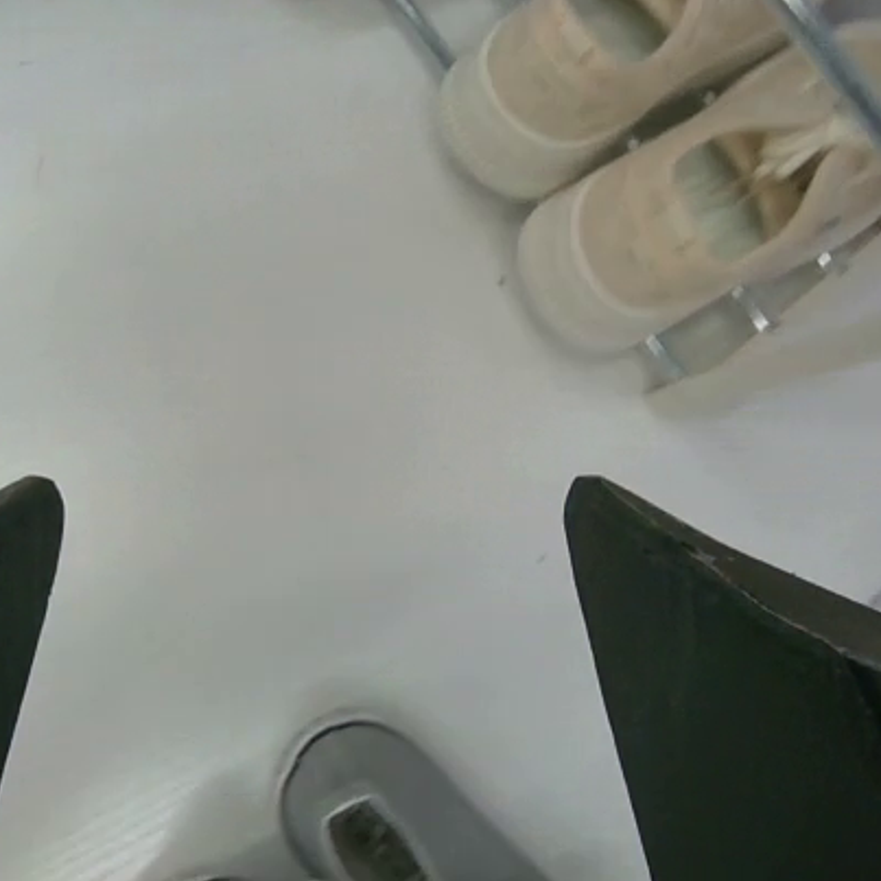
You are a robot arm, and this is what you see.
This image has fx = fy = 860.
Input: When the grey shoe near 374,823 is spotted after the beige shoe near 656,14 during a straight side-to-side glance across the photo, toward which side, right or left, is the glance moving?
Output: left
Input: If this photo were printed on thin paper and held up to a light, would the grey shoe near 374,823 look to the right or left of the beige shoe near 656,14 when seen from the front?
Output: left
